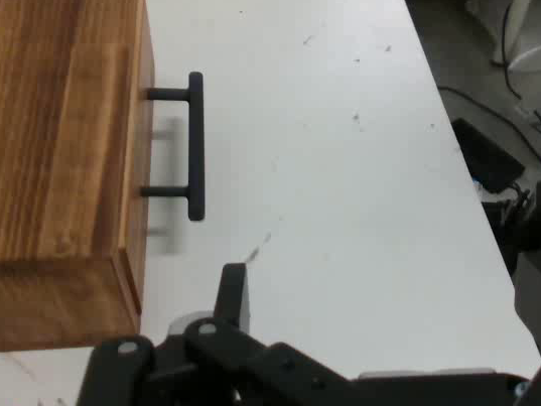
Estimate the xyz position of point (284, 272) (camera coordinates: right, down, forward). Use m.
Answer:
(0.012, 0.060, 0.524)

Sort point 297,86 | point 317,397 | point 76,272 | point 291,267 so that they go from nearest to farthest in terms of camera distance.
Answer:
1. point 317,397
2. point 76,272
3. point 291,267
4. point 297,86

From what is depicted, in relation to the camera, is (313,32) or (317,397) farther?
(313,32)

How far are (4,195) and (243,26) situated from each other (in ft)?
1.387

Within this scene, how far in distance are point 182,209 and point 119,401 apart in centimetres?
45.5

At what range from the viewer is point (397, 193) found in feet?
1.938

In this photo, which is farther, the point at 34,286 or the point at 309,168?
the point at 309,168

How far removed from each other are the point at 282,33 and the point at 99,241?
0.438 meters

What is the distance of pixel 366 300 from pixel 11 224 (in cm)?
28.0

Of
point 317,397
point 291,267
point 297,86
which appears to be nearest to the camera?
point 317,397

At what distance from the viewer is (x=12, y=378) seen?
449 millimetres

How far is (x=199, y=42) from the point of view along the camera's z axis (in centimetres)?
71.8

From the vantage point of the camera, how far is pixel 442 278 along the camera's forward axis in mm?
532

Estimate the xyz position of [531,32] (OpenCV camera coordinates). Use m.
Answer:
(0.811, -0.531, 1.902)

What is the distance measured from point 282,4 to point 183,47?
0.508 feet

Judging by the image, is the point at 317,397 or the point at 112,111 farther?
the point at 112,111

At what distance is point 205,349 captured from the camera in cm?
12.7

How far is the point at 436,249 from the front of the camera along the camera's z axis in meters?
0.552

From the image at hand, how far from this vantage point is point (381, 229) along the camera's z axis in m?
0.562

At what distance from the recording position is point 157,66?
2.249 feet

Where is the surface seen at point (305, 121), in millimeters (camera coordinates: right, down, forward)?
(38, -87, 647)

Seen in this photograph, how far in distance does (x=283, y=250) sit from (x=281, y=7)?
0.376 metres

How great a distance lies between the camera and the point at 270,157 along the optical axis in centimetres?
61.0
